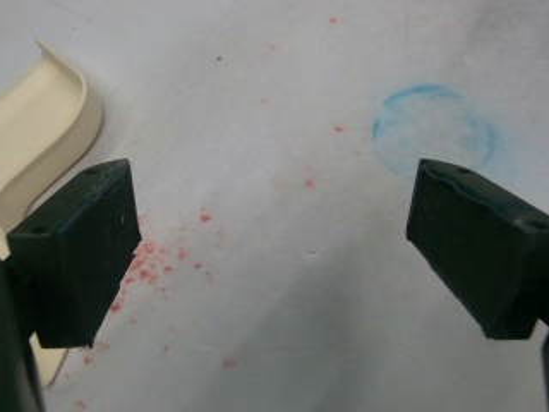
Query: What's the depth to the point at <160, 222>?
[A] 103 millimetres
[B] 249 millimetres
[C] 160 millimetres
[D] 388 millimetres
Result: [C] 160 millimetres
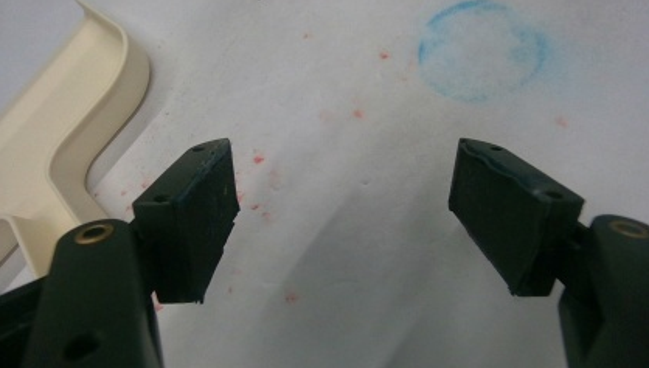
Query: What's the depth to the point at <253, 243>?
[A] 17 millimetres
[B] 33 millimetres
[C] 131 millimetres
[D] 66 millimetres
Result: [C] 131 millimetres
